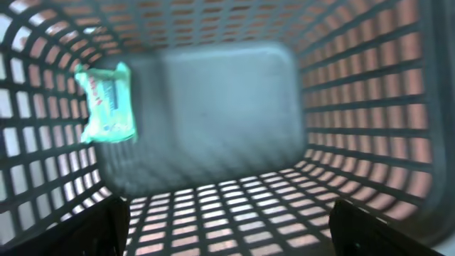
What's the distance from my viewpoint to the teal packet? No need to be exact. Say it as you would aloud.
Thirty-two centimetres.
Can you see if the teal packet is left of the fingertips?
Yes.
In 3D, how far are the fingertips from the dark basket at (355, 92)? No need to be exact. Say it as you would aloud.
Twenty-seven centimetres.
